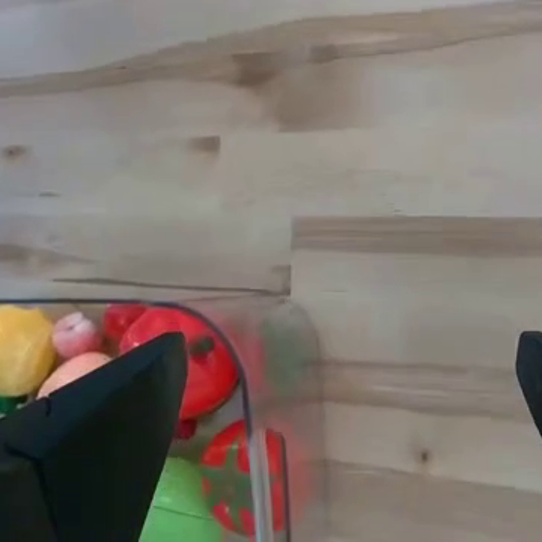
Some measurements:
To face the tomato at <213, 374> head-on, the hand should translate 62 millimeters left and 73 millimeters down.
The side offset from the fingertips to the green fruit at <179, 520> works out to 82 millimeters left.
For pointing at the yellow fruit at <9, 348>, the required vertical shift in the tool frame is down.
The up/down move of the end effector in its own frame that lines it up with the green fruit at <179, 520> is 150 millimeters down.
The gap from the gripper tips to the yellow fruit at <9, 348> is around 253 millimeters.
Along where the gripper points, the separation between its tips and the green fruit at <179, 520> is 91 millimeters.
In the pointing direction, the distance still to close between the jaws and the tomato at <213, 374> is 107 millimeters.
